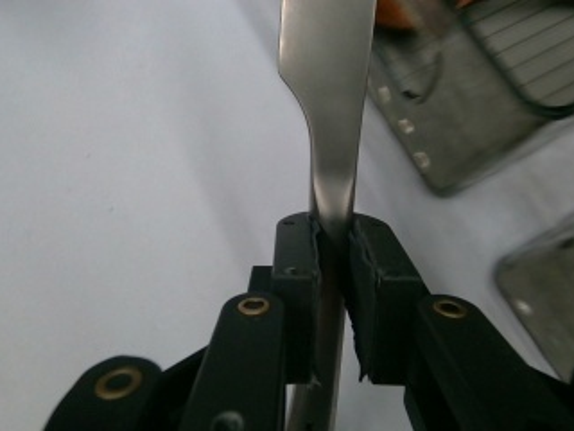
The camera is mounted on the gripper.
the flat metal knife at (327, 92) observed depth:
9.2cm
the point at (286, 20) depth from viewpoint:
9.1cm
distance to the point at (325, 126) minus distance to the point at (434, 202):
-7.7cm
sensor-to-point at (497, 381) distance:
5.1cm
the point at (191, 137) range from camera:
18.0cm
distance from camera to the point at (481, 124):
12.2cm
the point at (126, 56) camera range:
19.2cm
